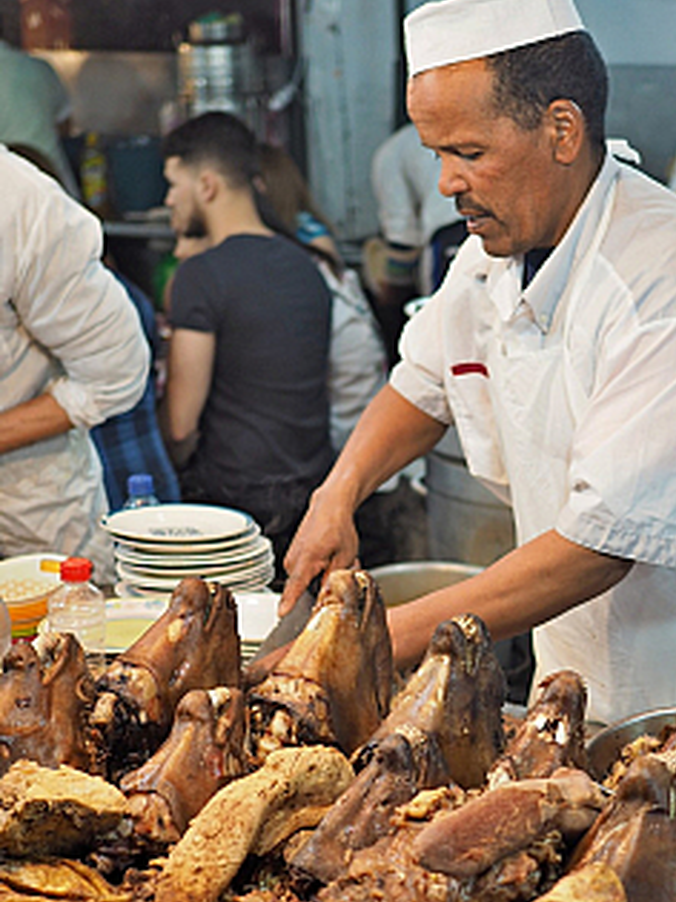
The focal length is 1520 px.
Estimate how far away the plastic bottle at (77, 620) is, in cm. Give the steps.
Opposite edges: (89, 561), (87, 663)
Actual span ≈ 18.6 cm
Span in the image = √((89 − 87)² + (663 − 561)²) = 102 px
Distance = focal length × actual span ÷ span in the image = 1520 × 18.6 ÷ 102 = 277.2 cm
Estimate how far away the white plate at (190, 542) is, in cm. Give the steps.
Opposite edges: (114, 547), (261, 532)
Actual span ≈ 31.5 cm
Span in the image = √((261 − 114)² + (547 − 532)²) = 148 px
Distance = focal length × actual span ÷ span in the image = 1520 × 31.5 ÷ 148 = 323.5 cm
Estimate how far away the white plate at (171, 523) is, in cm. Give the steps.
Opposite edges: (105, 530), (254, 521)
Actual span ≈ 32.4 cm
Span in the image = √((254 − 105)² + (530 − 521)²) = 149 px
Distance = focal length × actual span ÷ span in the image = 1520 × 32.4 ÷ 149 = 330.5 cm
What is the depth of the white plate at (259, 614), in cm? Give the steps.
Opposite edges: (256, 592), (256, 645)
Actual span ≈ 10.6 cm
Span in the image = 645 − 592 = 53 px
Distance = focal length × actual span ÷ span in the image = 1520 × 10.6 ÷ 53 = 304.0 cm
